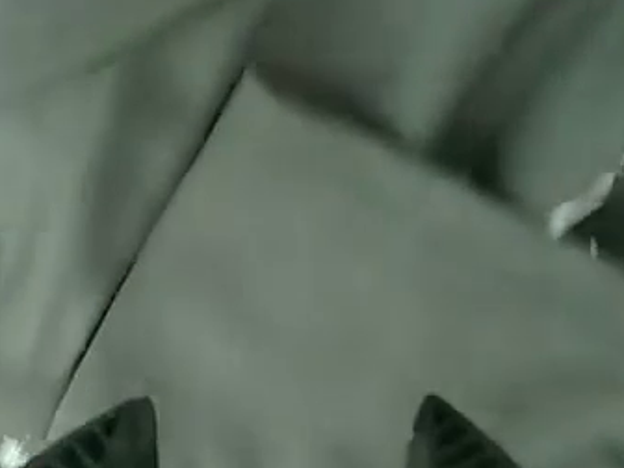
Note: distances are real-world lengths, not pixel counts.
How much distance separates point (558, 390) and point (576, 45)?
7.3 cm

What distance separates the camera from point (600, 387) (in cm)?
19.2

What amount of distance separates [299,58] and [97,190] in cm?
5.1

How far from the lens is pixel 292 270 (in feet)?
0.599

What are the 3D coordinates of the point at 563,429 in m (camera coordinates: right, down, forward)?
(0.055, 0.043, 0.190)

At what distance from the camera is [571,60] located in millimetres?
188

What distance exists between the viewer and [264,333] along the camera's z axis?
18.3 centimetres

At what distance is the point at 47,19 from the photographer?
0.173 metres

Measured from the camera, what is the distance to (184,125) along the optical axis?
0.177 meters

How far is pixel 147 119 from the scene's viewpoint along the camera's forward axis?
17.8cm

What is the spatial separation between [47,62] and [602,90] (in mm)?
115

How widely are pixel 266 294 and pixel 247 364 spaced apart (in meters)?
0.016

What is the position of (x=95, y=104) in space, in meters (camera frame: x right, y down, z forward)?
(-0.046, -0.028, 0.177)

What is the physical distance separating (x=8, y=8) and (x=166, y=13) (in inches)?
1.30

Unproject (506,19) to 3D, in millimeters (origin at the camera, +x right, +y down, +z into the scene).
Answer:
(39, -44, 185)

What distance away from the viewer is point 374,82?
0.184 metres

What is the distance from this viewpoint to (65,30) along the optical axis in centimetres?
17.4
